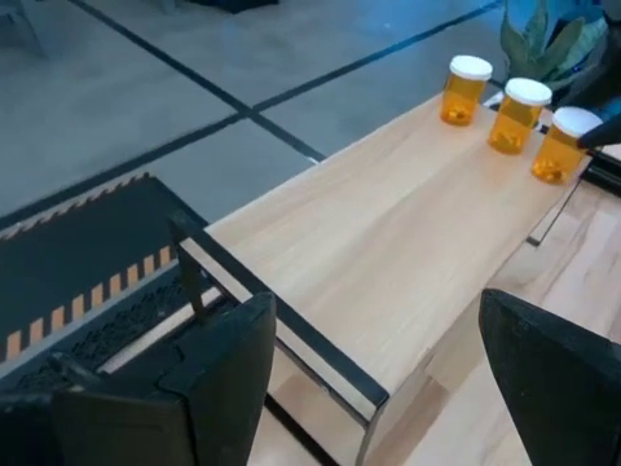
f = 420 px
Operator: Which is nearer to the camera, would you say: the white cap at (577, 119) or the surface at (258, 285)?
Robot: The surface at (258, 285)
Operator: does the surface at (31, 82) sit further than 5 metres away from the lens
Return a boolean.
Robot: False
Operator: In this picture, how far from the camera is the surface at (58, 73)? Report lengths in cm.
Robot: Approx. 245.5 centimetres
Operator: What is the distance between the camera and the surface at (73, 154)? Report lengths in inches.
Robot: Approx. 77.5 inches
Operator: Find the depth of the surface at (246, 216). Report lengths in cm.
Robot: Approx. 36.0 centimetres
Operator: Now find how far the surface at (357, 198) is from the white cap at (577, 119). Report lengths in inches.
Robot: Approx. 8.7 inches
